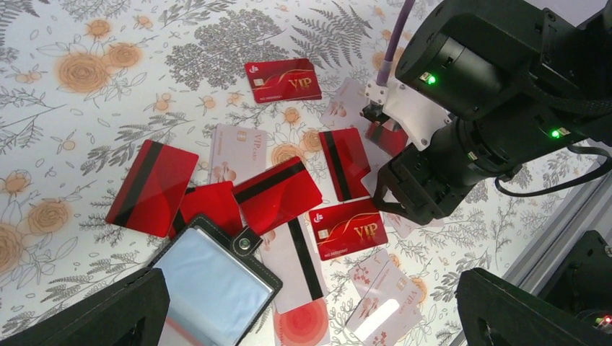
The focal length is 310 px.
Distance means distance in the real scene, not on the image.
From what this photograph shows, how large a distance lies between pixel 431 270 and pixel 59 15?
1.585ft

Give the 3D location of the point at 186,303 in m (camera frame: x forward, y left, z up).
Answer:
(0.261, 0.102, -0.111)

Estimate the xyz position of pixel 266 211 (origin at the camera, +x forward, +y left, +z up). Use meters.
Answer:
(0.316, 0.041, -0.040)

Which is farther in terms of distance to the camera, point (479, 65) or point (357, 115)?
point (357, 115)

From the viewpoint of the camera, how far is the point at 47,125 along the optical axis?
279mm

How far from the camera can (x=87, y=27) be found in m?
0.320

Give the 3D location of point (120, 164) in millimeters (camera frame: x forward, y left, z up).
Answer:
(288, 174, 7)

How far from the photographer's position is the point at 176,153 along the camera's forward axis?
12.03 inches

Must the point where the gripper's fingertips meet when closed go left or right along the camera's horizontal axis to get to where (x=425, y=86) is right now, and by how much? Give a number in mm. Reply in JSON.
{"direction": "right", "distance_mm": 72}

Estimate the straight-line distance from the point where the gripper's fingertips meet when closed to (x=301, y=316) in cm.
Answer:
22.7

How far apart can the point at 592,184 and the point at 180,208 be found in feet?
2.082

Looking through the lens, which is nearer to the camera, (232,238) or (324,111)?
(232,238)

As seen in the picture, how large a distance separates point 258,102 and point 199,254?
0.175 meters

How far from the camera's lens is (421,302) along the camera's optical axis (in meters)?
0.343

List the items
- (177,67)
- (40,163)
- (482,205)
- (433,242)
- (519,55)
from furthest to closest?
1. (482,205)
2. (433,242)
3. (177,67)
4. (40,163)
5. (519,55)

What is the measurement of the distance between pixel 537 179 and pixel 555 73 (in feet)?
1.251

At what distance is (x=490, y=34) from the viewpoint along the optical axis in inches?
6.51

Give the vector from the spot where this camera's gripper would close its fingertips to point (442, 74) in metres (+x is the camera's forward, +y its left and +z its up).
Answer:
(0.090, -0.079, 0.093)

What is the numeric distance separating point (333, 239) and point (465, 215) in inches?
7.50

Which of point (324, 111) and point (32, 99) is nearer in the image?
point (32, 99)

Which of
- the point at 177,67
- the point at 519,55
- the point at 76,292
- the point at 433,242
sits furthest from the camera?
the point at 433,242

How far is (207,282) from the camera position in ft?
0.889

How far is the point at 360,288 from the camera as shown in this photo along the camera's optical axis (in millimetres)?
326

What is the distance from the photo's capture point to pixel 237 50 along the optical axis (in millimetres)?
370

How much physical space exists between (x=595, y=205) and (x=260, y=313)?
1.809 feet

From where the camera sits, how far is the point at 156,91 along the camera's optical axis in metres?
0.322

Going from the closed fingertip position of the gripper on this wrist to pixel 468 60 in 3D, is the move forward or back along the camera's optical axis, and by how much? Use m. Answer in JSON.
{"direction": "forward", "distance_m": 0.083}
